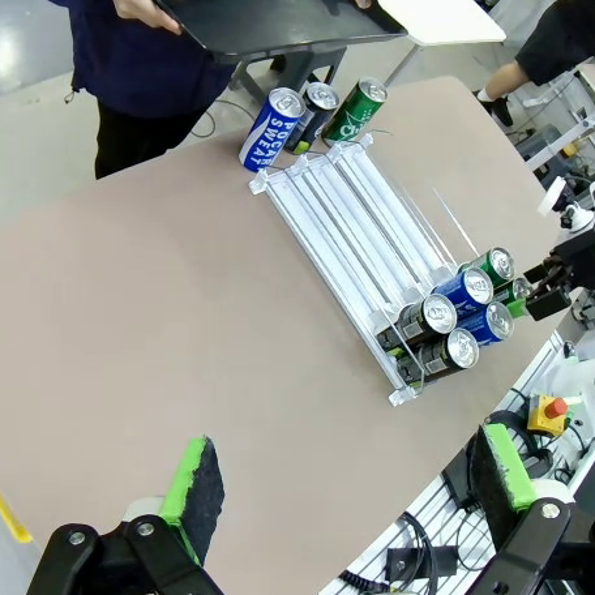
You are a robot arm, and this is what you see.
- What gripper opening do I need for the Pepsi can at (x=283, y=107)?
A) 10 cm
B) 5 cm
- B)
- Estimate the distance between the camera and the rack at (x=380, y=256).
A) 71 cm
B) 42 cm
- A)
- Distance of the Pepsi can at (x=283, y=107) from the lens?
A) 14 cm
B) 28 cm
C) 57 cm
D) 115 cm
- C)
